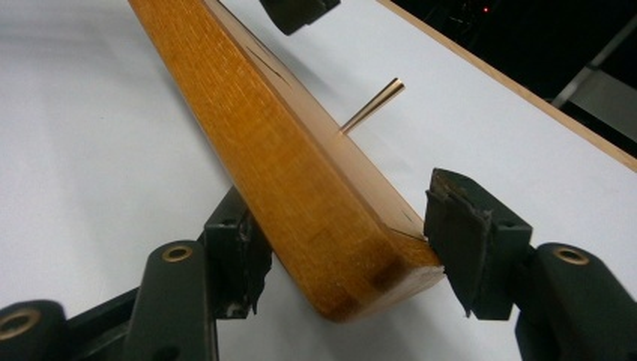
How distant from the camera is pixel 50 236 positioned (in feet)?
0.425

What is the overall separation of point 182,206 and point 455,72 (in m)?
0.307

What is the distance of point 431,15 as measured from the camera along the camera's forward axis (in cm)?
147.9

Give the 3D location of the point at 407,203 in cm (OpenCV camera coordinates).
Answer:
(5.3, 1.4, 19.1)

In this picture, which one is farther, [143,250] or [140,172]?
[140,172]

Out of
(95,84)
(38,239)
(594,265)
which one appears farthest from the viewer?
(95,84)

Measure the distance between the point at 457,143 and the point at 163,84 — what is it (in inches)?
8.41

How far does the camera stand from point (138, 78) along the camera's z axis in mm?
206

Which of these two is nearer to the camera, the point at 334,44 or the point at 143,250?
the point at 143,250

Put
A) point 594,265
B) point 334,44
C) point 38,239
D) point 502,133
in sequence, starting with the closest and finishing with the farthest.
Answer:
1. point 594,265
2. point 38,239
3. point 502,133
4. point 334,44

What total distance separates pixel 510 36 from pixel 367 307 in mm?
1827

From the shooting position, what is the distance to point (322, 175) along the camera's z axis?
6.7cm

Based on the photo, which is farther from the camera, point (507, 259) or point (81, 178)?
point (81, 178)

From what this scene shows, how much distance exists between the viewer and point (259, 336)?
126 millimetres

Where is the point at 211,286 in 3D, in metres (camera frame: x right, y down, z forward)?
(-0.020, 0.020, 0.062)

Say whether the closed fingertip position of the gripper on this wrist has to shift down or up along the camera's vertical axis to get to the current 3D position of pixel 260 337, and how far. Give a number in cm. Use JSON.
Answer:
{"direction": "down", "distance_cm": 5.4}

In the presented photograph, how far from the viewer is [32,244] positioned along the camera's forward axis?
4.97 inches

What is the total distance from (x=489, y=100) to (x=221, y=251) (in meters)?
0.324

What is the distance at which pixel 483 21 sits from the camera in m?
1.512

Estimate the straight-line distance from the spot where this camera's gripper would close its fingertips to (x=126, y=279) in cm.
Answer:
9.0

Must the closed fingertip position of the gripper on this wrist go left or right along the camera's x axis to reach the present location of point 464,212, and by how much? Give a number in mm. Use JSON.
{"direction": "right", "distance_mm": 28}

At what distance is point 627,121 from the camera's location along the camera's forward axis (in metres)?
1.483

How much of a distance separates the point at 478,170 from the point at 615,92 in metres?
1.759

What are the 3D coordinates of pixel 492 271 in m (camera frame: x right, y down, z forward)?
(0.039, 0.020, 0.073)

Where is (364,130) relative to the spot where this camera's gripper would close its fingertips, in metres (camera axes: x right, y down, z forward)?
(0.024, -0.042, 0.119)

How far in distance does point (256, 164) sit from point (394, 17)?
1.330ft

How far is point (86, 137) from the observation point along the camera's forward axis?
16.6 centimetres
